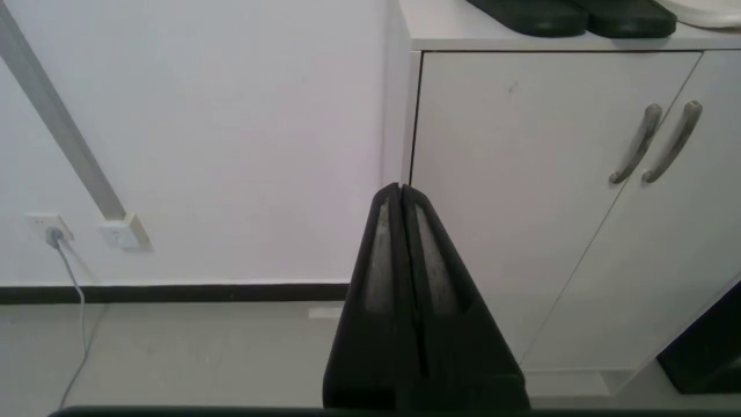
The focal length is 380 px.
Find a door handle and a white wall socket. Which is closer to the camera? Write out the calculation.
Door handle: pixel (692, 108), depth ≈ 28.9 cm
White wall socket: pixel (42, 220), depth ≈ 64.9 cm
Comparison: 28.9 < 64.9
Closer: door handle
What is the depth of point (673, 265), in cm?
42.9
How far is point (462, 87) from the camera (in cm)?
27.1
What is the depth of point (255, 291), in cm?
77.8
